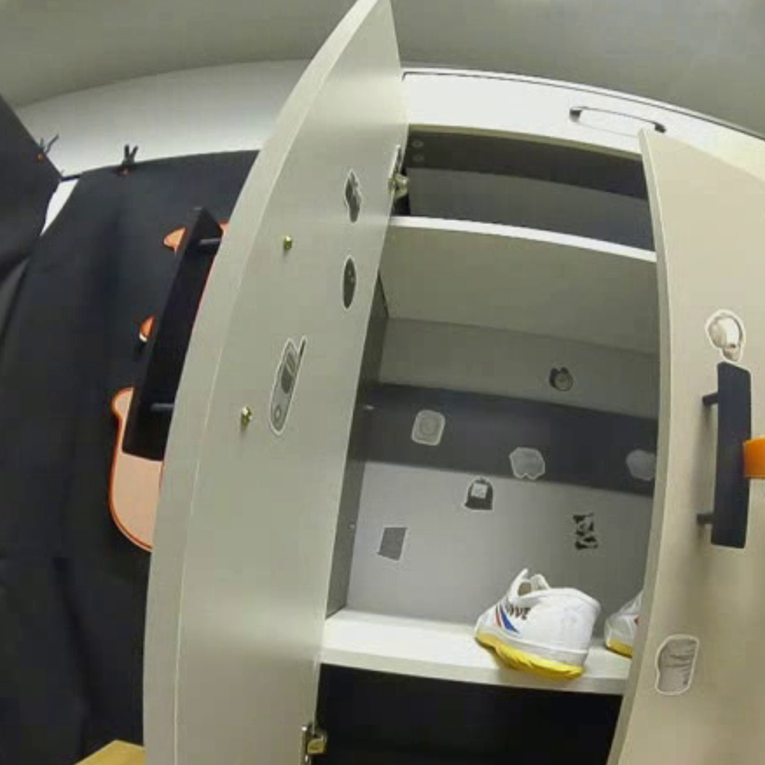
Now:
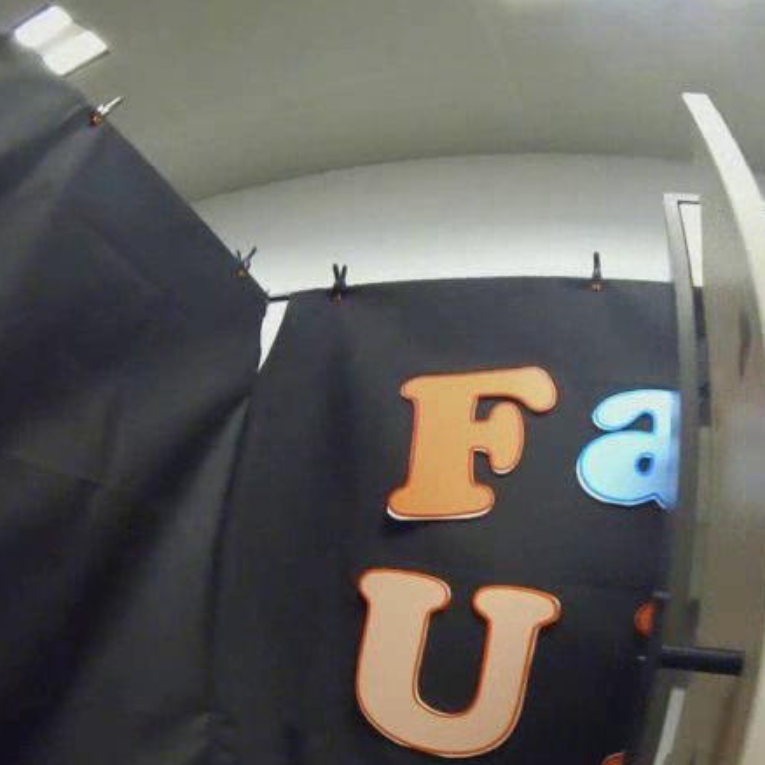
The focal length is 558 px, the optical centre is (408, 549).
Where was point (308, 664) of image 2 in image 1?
[69, 493]
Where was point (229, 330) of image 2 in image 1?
[21, 203]
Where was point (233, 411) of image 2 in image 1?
[13, 268]
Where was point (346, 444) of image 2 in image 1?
[111, 292]
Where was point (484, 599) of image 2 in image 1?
hidden
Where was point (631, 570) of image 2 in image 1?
hidden
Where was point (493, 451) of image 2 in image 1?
hidden
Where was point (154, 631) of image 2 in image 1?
out of view
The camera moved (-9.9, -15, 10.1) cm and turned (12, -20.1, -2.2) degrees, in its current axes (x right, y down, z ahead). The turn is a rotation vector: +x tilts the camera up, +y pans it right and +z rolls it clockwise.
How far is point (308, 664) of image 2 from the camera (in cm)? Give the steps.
In image 1: (69, 493)
Lens distortion: too large to triangulate
Estimated depth ≈ 92.7 cm
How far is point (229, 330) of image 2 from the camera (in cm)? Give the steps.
In image 1: (21, 203)
Lens distortion: too large to triangulate
Estimated depth ≈ 92.6 cm
